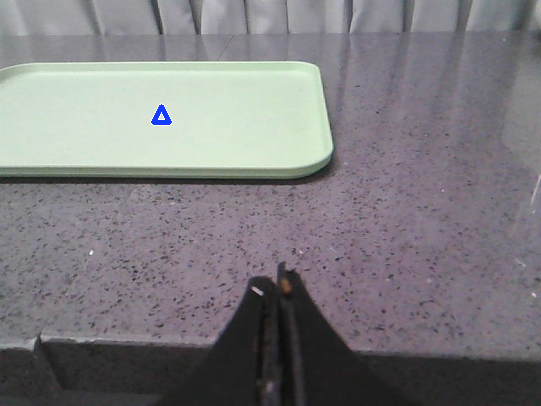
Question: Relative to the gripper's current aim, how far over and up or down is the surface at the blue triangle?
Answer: Move 10.3 cm left and 0.3 cm up to align with the surface at the blue triangle.

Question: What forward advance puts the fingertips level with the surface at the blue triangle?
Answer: The surface at the blue triangle is 28.9 cm ahead.

